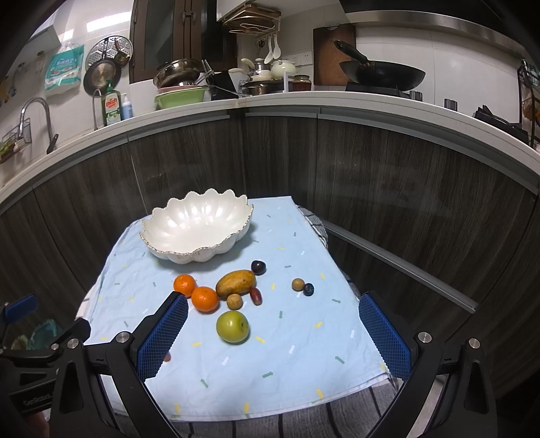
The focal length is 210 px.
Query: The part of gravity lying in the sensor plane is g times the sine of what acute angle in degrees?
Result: 59
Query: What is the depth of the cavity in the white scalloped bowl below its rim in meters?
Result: 0.060
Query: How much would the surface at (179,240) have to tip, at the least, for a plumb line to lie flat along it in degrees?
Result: 87
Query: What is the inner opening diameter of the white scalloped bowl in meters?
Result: 0.270
